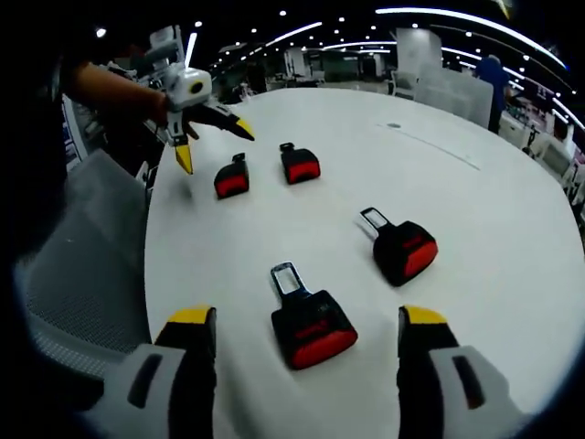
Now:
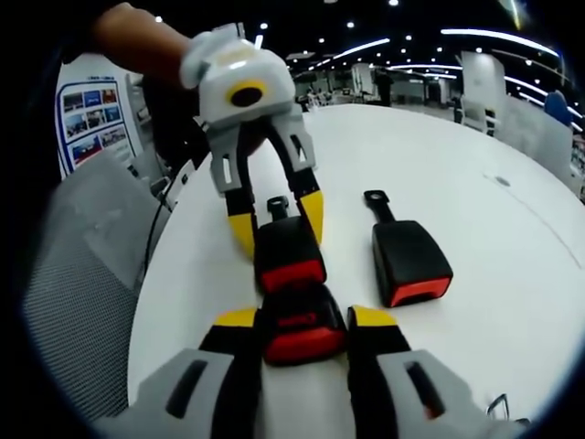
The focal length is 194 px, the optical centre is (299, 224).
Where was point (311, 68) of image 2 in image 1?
[243, 57]
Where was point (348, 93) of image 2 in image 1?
[281, 78]
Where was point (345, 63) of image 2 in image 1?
[277, 49]
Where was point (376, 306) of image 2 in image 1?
[288, 187]
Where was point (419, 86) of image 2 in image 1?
[353, 63]
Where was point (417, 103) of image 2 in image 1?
[351, 79]
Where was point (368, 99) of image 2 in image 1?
[301, 81]
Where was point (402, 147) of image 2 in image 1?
[315, 117]
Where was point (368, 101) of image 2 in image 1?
[301, 83]
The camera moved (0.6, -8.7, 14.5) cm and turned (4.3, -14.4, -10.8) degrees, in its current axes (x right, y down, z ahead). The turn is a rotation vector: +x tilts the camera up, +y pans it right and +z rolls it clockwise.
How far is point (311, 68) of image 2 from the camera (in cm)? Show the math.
In image 1: (243, 57)
Lens distortion: too large to triangulate
Depth ≈ 486.0 cm
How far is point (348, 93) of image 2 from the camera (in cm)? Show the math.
In image 1: (281, 78)
Lens distortion: too large to triangulate
Depth ≈ 463.9 cm
